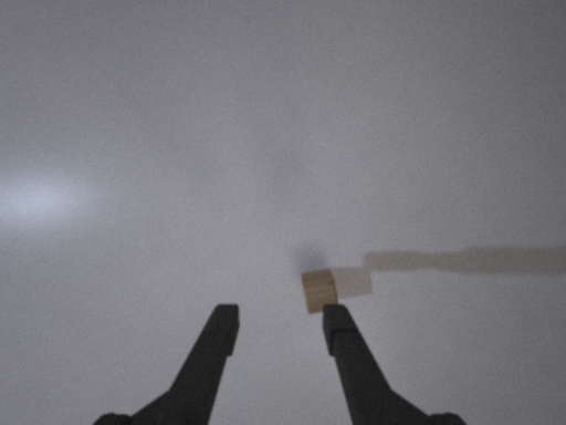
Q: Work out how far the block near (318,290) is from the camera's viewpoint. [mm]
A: 139
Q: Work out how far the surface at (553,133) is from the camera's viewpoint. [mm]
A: 142
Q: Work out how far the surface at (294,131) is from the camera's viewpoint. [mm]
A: 143
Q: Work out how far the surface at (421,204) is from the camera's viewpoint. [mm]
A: 150
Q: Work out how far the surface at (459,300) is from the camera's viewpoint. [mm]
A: 161
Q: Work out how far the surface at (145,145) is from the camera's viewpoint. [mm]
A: 145
